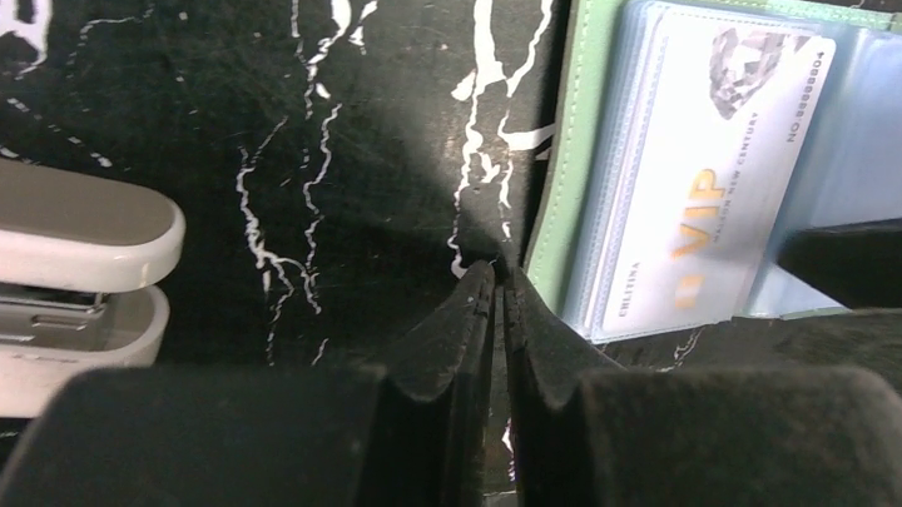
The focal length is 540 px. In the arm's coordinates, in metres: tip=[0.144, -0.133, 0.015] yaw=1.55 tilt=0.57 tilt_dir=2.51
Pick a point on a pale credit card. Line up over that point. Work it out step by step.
Pale credit card: at (730, 93)
Spot straight below the gripper: (493, 271)
Offset right in the picture: about 0.057 m
Offset up in the picture: about 0.049 m
Picture right, in the arm's axes = (cos(yaw), sin(yaw)) = (cos(1.55), sin(1.55)) = (0.021, 1.000)
Picture up, in the arm's axes = (-sin(yaw), cos(yaw)) = (-1.000, 0.021)
Move = offset right * picture right + offset up * picture up = 0.057 * (0.021, 1.000) + 0.049 * (-1.000, 0.021) = (-0.048, 0.058) m
Target = tip + move = (0.144, -0.133) + (-0.048, 0.058) = (0.096, -0.075) m
Length of the move = sqrt((-0.048)^2 + 0.058^2) = 0.075 m
Lined up before moving (within 0.02 m)? 0.075 >= 0.02, so no
